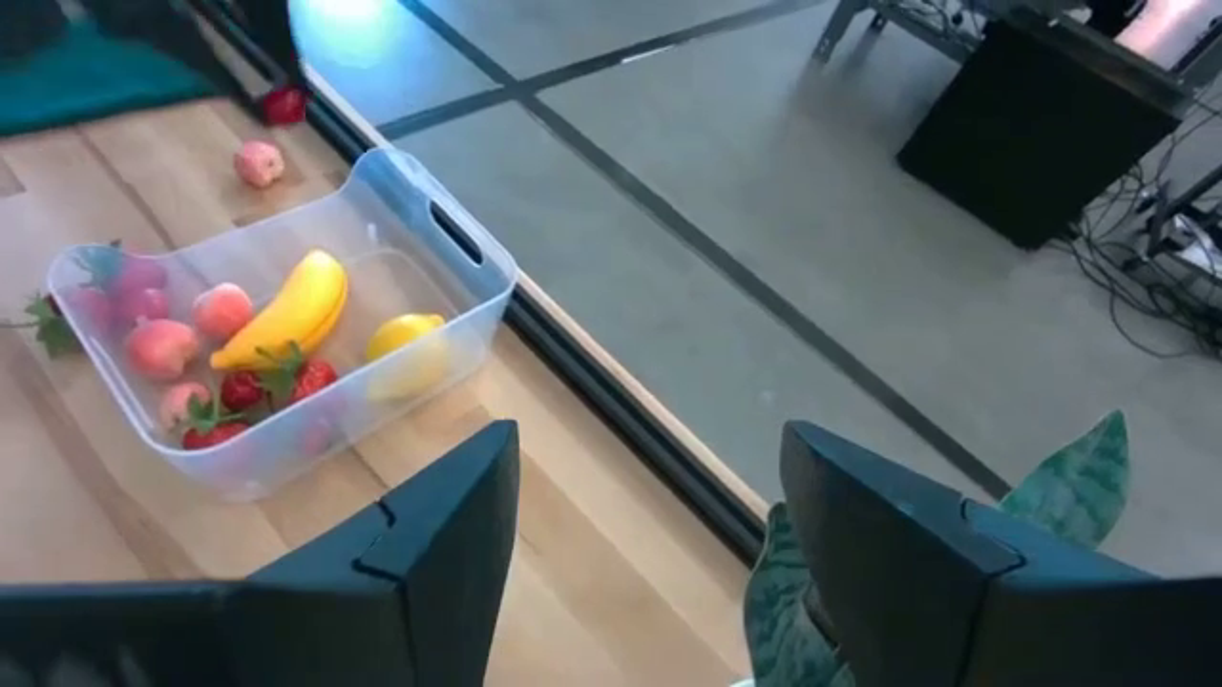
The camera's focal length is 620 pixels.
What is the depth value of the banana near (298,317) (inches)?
14.1 in.
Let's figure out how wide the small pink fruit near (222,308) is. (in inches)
1.2 in.
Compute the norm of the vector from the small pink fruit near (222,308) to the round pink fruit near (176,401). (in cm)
5.9 cm.
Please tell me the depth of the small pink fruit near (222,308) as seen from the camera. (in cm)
35.1 cm.
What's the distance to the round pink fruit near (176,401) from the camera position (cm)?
32.0 cm.
